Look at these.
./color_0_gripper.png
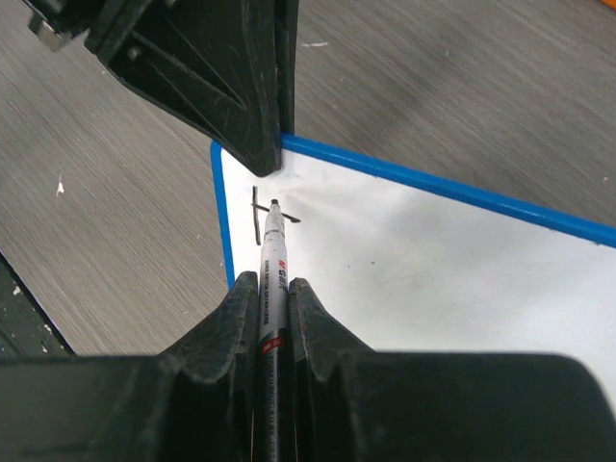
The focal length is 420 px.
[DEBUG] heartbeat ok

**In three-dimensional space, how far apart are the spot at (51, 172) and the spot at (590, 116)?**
Roughly 19.4 inches.

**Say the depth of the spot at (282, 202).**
Roughly 8.0 inches.

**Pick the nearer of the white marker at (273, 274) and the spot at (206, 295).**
The white marker at (273, 274).

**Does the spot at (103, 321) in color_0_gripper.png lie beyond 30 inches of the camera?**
No.

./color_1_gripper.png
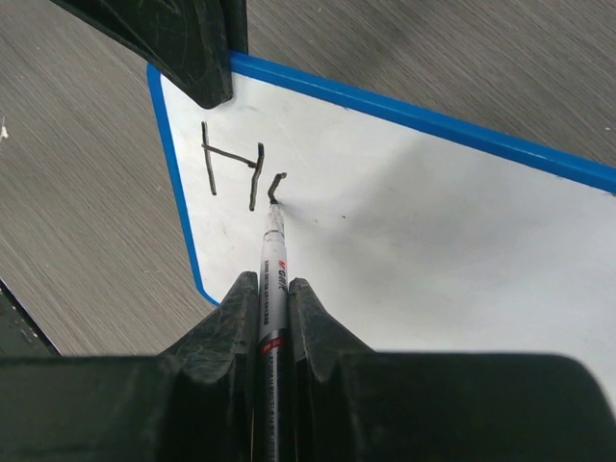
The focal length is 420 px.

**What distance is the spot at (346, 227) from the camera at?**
Roughly 7.5 inches.

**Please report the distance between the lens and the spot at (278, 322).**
Roughly 4.7 inches.

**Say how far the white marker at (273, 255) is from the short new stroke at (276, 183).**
Roughly 1.7 inches.

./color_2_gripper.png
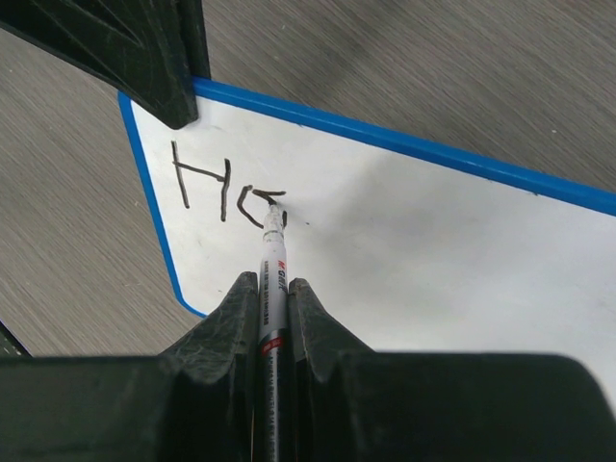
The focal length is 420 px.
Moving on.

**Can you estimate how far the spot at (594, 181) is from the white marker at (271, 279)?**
Roughly 11.1 inches.

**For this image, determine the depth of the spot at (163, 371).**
Roughly 1.5 inches.

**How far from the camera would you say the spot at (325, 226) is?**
Roughly 7.5 inches.

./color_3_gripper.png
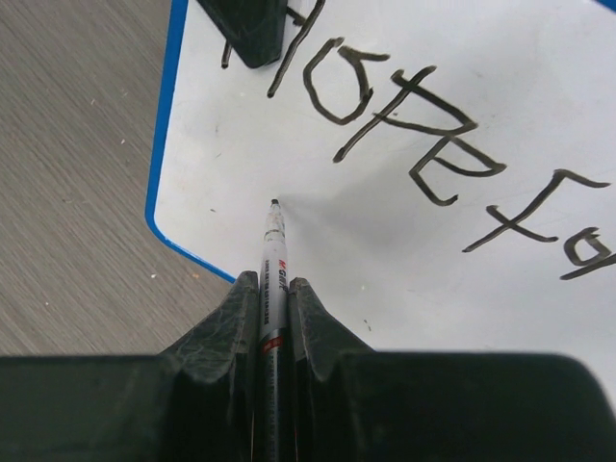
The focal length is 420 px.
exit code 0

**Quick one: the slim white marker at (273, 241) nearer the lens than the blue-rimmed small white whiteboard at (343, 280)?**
Yes.

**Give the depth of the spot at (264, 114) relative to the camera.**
Roughly 6.7 inches.

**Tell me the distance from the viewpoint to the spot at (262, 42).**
Roughly 5.5 inches.

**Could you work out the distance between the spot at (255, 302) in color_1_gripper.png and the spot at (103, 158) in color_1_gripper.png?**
Roughly 11.5 inches.

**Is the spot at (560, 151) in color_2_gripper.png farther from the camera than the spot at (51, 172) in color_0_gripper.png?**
No.

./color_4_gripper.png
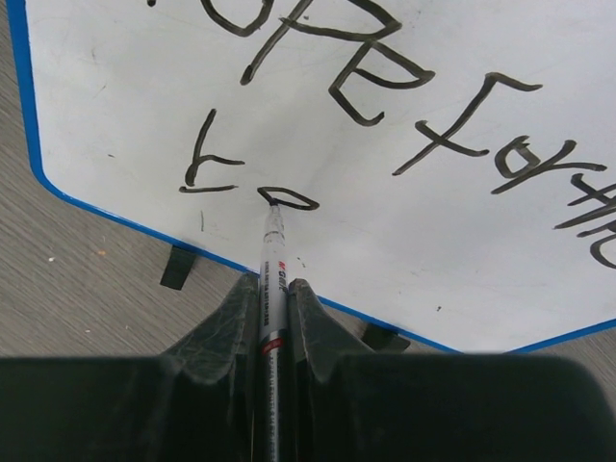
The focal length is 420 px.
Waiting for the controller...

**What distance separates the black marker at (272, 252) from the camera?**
Roughly 6.0 inches.

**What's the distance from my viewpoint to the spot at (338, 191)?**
Roughly 7.0 inches.

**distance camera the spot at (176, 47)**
Roughly 5.4 inches.

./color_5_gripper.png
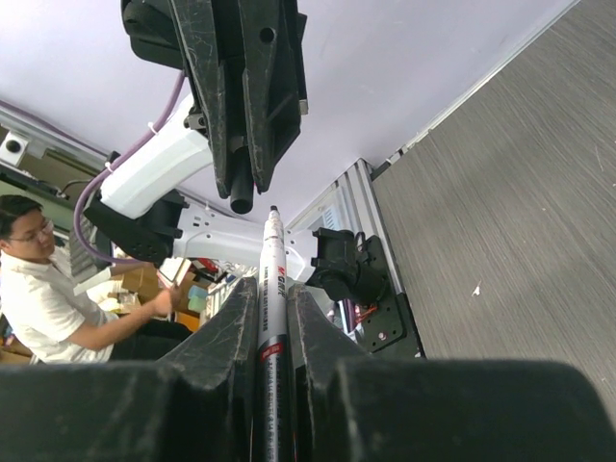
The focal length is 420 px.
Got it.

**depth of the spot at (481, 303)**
Roughly 21.1 inches.

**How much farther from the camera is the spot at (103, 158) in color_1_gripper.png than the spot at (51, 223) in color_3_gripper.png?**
2.8 inches.

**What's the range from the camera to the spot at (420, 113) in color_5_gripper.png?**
Roughly 32.1 inches.

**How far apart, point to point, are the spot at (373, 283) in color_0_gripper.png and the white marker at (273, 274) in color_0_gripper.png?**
Roughly 3.5 inches.

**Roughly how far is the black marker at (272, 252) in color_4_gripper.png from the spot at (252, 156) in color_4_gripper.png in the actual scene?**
Roughly 1.7 inches.

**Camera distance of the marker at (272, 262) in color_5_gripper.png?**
Roughly 5.8 inches.

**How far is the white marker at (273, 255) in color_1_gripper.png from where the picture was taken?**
Roughly 6.0 inches.

